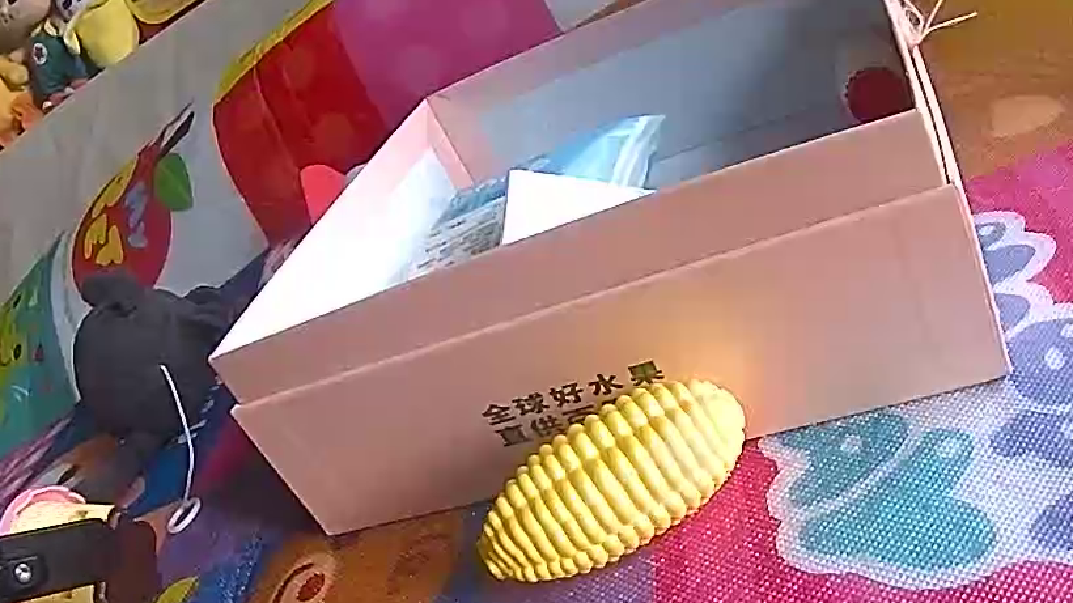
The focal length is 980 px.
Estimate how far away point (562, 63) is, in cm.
37.7
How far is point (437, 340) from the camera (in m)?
0.23
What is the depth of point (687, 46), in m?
0.36
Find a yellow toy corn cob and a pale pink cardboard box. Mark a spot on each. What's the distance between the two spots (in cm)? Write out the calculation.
Yellow toy corn cob: pixel (636, 465), depth ≈ 20.7 cm
Pale pink cardboard box: pixel (796, 258), depth ≈ 20.1 cm
Gap across the image ≈ 5.5 cm
Depth gap = 20.7 - 20.1 = 0.6 cm
Total distance = √(gap across the image² + depth gap²) = √(5.5² + 0.6²) = 5.5 cm
